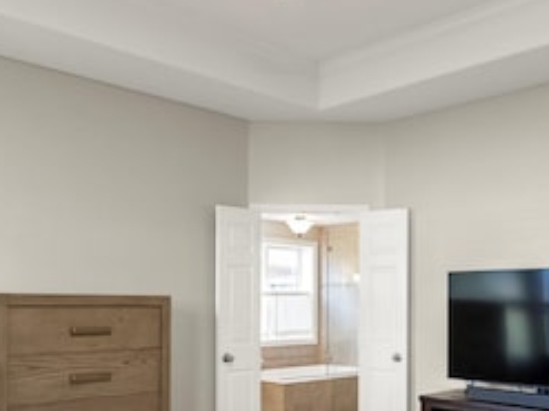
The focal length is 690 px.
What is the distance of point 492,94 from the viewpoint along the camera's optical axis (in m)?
4.40

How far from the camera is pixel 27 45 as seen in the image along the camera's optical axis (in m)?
3.81

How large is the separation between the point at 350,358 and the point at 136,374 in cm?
485

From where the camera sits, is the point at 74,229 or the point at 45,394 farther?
the point at 74,229

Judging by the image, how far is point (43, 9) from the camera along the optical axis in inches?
141

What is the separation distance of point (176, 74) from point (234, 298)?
62.4 inches

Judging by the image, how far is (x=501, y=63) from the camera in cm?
383

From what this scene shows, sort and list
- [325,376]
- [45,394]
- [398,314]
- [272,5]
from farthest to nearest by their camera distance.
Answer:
[325,376], [398,314], [272,5], [45,394]

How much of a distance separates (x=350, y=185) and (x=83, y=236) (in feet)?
6.36

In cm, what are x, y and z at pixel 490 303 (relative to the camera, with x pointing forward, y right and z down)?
(400, 129, 59)

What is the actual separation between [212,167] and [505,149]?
1975 mm

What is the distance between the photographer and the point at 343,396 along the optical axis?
6.47 metres

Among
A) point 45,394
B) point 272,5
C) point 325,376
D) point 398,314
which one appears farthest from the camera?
point 325,376

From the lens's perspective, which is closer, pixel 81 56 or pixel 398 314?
pixel 81 56

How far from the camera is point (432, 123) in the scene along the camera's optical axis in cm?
480

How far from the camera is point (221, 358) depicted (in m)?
4.72

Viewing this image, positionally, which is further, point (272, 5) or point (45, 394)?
point (272, 5)

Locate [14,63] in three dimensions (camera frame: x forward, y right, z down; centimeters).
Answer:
(404, -142, -76)

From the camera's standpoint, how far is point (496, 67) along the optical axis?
12.8 ft

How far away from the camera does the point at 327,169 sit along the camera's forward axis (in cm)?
513

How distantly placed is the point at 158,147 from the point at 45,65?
0.85m

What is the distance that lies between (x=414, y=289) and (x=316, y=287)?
138 inches

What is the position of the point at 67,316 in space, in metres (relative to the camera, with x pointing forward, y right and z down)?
(3.39, -0.99, 0.55)
